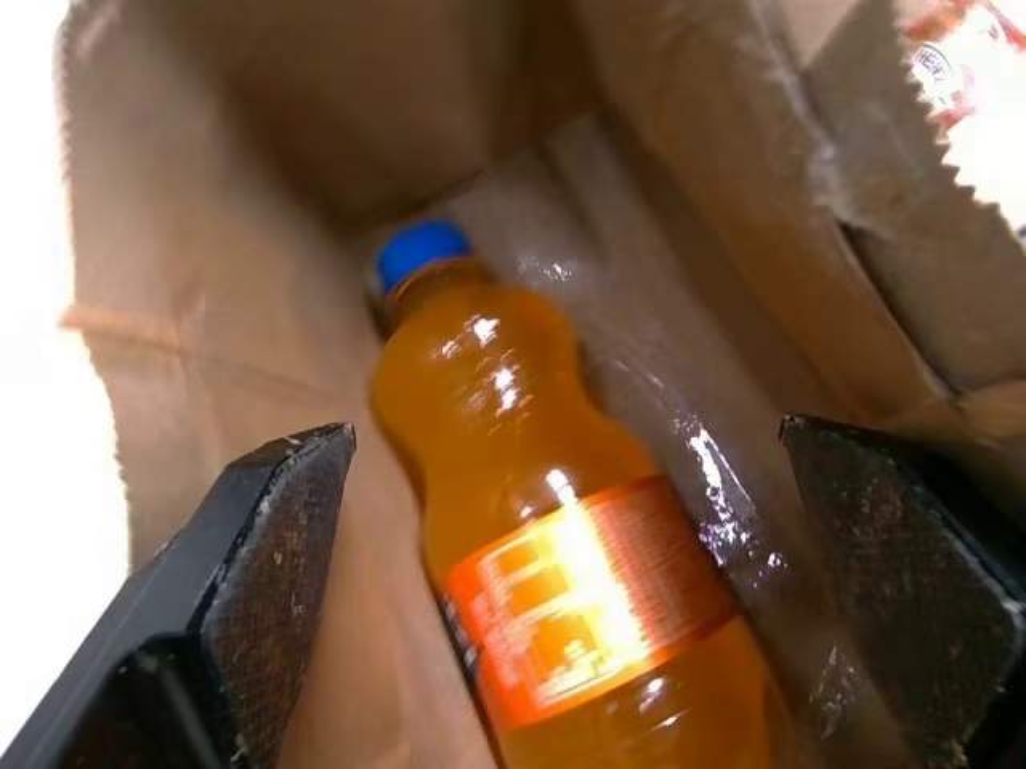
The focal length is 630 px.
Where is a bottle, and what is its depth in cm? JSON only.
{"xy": [614, 657], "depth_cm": 11.1}
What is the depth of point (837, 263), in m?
0.078
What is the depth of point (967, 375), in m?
0.077
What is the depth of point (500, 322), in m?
0.143
